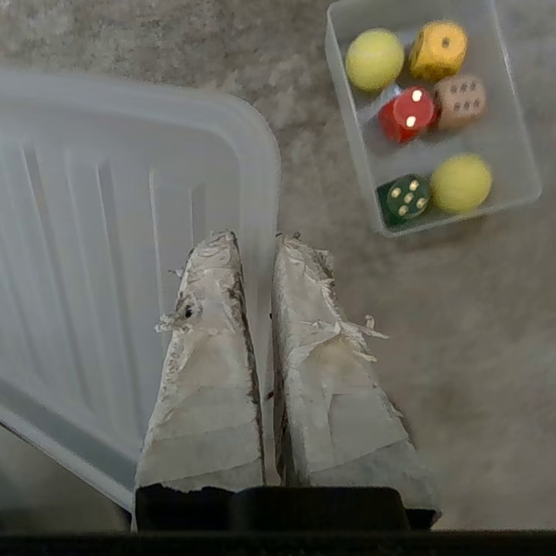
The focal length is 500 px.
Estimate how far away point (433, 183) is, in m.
0.587
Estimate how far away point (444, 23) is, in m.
0.564
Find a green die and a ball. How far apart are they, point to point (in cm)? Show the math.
Green die: pixel (404, 194), depth ≈ 57.3 cm
Ball: pixel (376, 55), depth ≈ 56.4 cm
Offset in the image plane ≈ 16.0 cm
Depth offset = 57.3 - 56.4 = 0.9 cm
Distance = sqrt(offset in the image plane^2 + depth offset^2) = sqrt(16.0^2 + 0.9^2) = 16.0 cm
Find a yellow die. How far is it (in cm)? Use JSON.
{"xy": [438, 52], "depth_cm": 56.7}
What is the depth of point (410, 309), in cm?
62.8
